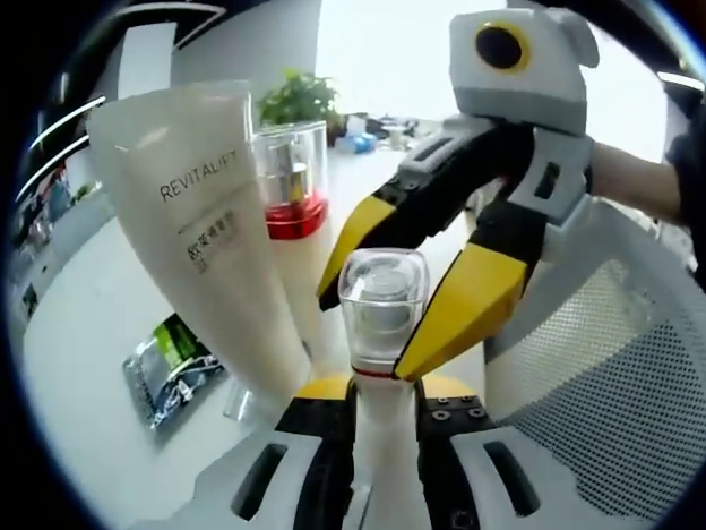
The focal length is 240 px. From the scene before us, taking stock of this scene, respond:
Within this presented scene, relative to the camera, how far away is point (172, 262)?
0.047 metres

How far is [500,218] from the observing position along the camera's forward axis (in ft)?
0.210

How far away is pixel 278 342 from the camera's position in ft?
0.312

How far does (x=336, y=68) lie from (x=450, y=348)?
245.3 centimetres

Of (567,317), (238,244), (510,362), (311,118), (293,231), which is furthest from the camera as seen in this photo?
(311,118)

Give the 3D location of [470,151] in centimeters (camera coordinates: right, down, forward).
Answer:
(5.4, -5.5, 9.5)

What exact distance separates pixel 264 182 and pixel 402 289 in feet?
0.222

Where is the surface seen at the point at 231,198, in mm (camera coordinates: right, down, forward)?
(-38, -21, 66)

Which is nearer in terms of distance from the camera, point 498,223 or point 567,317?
point 498,223

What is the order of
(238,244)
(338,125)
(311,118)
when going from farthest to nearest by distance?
(338,125) > (311,118) > (238,244)

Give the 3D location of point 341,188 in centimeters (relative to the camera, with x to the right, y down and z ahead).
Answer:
(-2.7, -16.1, 49.1)

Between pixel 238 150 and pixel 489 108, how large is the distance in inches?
4.61

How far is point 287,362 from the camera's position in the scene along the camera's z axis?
0.104 metres

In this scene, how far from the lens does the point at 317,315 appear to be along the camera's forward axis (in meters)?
0.137

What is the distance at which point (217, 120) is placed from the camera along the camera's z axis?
54 mm

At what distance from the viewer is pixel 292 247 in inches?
3.98

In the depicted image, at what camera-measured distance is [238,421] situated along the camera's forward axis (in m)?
0.135

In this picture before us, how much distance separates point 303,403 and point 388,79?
230.9cm

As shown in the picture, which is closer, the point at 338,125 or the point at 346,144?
the point at 346,144

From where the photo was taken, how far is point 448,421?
2.49 inches

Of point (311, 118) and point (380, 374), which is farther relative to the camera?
point (311, 118)

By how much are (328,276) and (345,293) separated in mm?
21

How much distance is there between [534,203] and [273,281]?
0.329 feet
